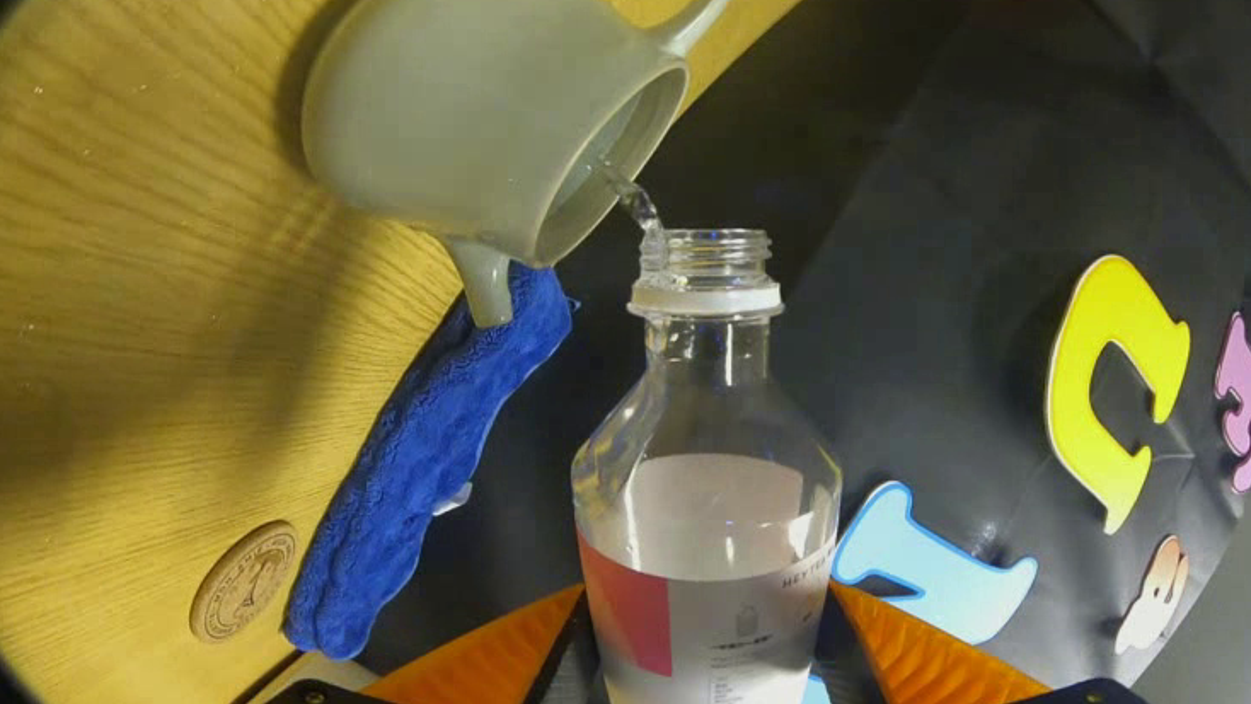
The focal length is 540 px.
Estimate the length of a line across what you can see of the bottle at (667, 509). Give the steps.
True span ≈ 5.1 cm
Edge pixels: (575, 507), (838, 515)
Apparent span = sqrt((838 - 575)^2 + (515 - 507)^2) = 263 px
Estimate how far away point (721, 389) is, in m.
0.10
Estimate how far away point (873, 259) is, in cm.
46.8
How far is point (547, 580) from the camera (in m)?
0.41
